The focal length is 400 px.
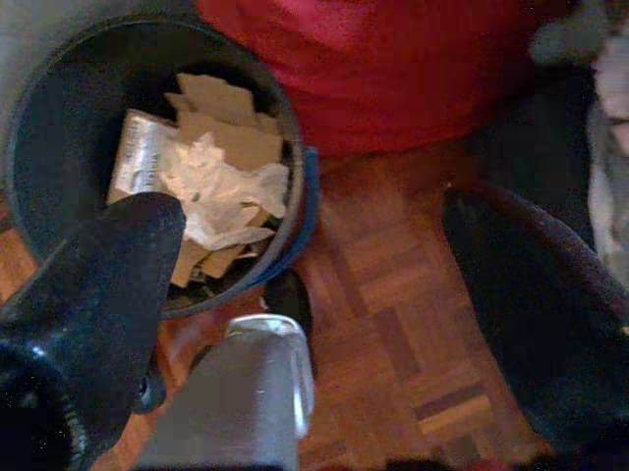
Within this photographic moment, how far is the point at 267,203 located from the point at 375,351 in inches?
12.37

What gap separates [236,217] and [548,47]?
384mm

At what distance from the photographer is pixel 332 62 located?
1.141 ft

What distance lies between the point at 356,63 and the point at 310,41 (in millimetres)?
54

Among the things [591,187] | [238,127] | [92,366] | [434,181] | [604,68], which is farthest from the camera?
[434,181]

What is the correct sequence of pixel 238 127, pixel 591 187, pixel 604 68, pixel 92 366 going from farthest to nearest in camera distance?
1. pixel 238 127
2. pixel 591 187
3. pixel 604 68
4. pixel 92 366

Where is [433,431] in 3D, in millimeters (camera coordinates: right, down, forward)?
(198, 324, 630)

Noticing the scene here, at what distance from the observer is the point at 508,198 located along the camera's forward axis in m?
0.081

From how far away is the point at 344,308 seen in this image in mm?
636

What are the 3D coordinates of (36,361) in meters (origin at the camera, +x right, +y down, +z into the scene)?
(-0.037, 0.018, 0.054)

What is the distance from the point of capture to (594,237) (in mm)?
397

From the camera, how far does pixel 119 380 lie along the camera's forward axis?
70mm

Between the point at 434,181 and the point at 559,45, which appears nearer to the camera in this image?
the point at 559,45

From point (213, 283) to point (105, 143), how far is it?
0.704 feet

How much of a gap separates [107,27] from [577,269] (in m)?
0.421

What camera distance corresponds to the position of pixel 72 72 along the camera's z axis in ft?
1.270

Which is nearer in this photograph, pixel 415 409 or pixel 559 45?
pixel 559 45

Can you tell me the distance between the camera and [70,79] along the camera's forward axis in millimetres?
392

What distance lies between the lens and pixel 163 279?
0.294 ft

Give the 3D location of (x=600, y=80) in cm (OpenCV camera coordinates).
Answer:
(21.8, -11.1, 29.4)

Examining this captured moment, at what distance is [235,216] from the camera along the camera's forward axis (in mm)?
487

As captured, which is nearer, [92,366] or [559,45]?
[92,366]

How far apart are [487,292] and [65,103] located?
0.453 metres
